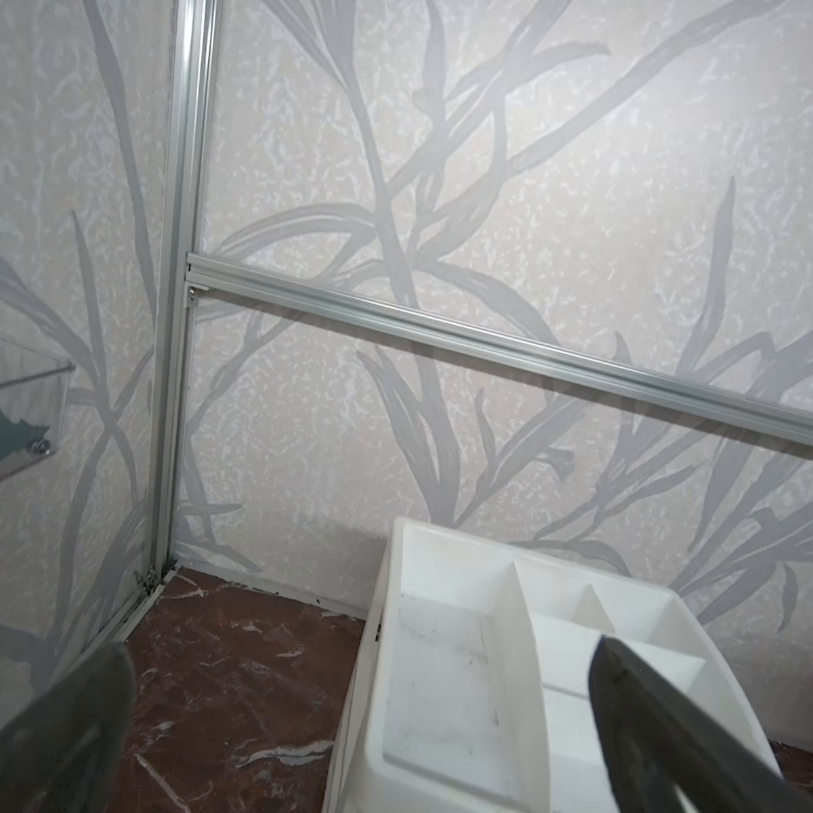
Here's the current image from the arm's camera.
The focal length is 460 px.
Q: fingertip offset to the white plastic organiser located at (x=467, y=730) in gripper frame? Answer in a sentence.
Head 6.8 centimeters right, 21.0 centimeters down and 10.5 centimeters forward.
